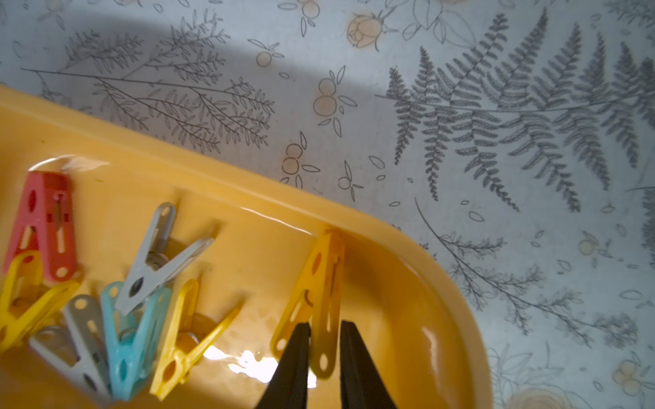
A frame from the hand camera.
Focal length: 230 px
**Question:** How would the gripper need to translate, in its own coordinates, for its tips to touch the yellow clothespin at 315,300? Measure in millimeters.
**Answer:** 4 mm left, 13 mm up and 5 mm forward from the fingertips.

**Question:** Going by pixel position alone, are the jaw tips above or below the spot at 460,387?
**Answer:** In the shot, the jaw tips are above the spot at 460,387.

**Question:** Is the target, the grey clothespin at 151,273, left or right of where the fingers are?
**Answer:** It's left for the grey clothespin at 151,273.

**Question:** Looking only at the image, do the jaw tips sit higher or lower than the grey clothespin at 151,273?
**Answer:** In the image, the jaw tips appear lower than the grey clothespin at 151,273.

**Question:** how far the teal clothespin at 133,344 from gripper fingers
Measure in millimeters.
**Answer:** roughly 103 mm

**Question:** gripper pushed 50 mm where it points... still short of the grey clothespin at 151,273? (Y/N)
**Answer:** N

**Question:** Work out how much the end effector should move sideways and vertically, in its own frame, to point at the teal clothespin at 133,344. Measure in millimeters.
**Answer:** To center the teal clothespin at 133,344 on the tool axis, the gripper moves 99 mm left and 25 mm down.

